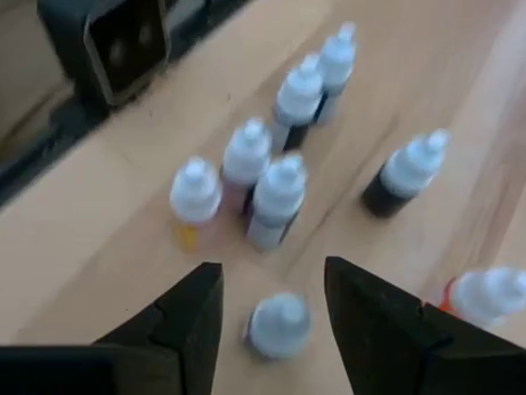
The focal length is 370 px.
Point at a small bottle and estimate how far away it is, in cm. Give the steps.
Position in the image: (409, 171)
Endpoints: (392, 155), (425, 188)
Apparent size = sqrt((425 - 392)**2 + (188 - 155)**2) = 47 px
Physical size ~ 1.8 cm
Distance = focal length * physical size / apparent size = 370 * 1.8 / 47 = 14.2 cm
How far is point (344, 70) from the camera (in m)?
0.16
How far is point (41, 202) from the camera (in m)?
0.16
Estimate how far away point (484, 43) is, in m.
0.23
